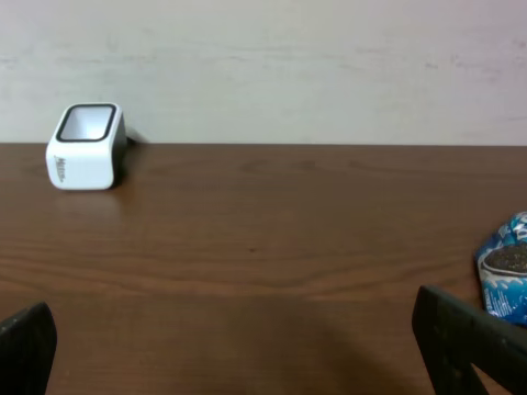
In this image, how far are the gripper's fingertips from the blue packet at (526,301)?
0.304 metres

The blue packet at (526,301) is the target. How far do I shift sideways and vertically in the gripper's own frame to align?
0.237 metres right, 0.120 metres down

